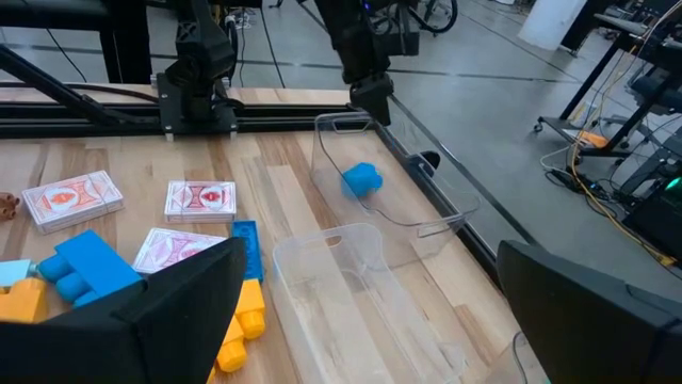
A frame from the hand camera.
Prompt: How far is the blue brick at 245,227 in front of your fingers, counting only the gripper's forward direction?
[A] 0.330 metres
[B] 0.926 metres
[C] 0.197 metres
[D] 0.553 metres
Response: A

Prompt: left or right to line up w/ the blue brick at 245,227?
[A] left
[B] right
Response: A

Prompt: Distance from the end of the fingers to the small blue toy at 88,272, please.
[A] 0.092 metres
[B] 0.147 metres
[C] 0.234 metres
[D] 0.373 metres
Response: D

